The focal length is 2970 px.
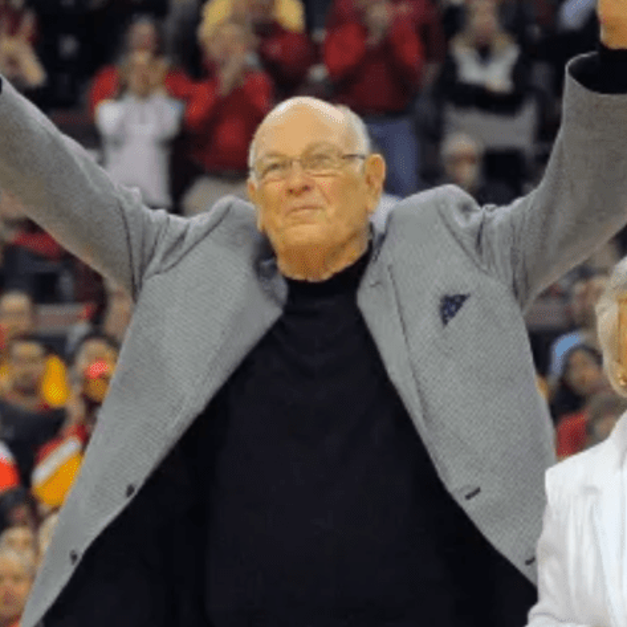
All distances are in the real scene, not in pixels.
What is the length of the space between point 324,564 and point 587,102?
86 centimetres

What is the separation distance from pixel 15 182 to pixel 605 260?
717 cm

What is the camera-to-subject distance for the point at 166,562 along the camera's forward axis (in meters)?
5.10

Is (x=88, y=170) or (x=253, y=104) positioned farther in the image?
(x=253, y=104)

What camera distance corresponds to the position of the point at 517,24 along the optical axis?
44.6 ft

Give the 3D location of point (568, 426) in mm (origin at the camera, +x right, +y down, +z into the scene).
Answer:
(849, 376, 9916)

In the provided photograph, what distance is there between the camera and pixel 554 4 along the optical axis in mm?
13993

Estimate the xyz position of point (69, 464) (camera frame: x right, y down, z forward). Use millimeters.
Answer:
(-838, 519, 10214)

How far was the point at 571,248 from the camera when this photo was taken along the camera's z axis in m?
4.83

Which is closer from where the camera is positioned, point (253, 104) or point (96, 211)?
point (96, 211)

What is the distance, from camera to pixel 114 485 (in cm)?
492

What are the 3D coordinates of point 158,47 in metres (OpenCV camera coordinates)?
(-0.70, -1.21, 13.45)

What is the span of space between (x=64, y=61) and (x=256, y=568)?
952 centimetres

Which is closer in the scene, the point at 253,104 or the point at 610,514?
the point at 610,514

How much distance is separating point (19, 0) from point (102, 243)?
9135 mm

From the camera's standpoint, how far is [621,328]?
4516mm

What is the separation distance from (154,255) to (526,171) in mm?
8052

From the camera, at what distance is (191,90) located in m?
12.9

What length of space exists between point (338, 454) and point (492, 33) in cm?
846

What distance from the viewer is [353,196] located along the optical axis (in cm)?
494

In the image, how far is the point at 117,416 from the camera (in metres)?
4.96
